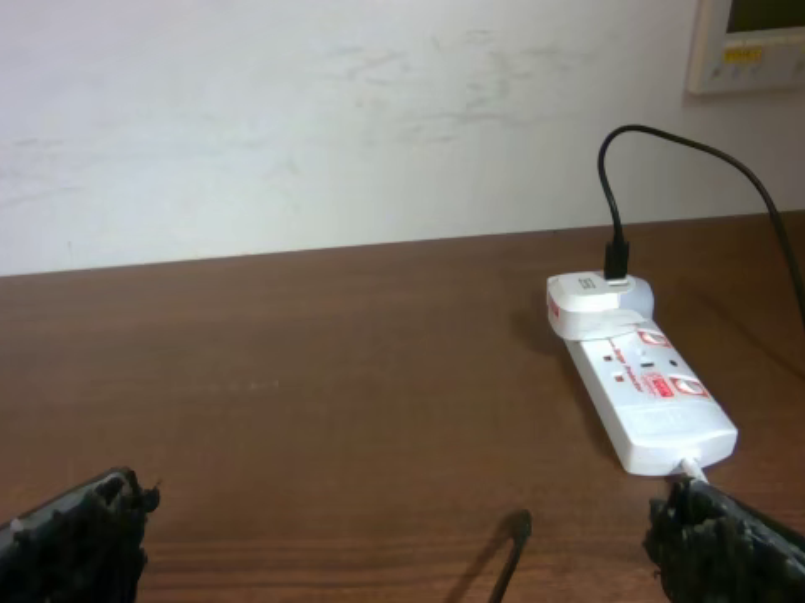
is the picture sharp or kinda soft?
it's a bit soft and grainy, but the main things are still easy to make out.
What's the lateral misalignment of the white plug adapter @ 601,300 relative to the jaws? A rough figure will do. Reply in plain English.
Approximately 131 mm right.
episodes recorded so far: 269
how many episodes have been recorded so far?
269 episodes
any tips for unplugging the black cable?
grip it by the connector rather than the cord, and keep the power strip steady while pulling straight up.
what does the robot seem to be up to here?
it's not certain, but it looks like a job involving the power strip or the cable plugged in at its far end.
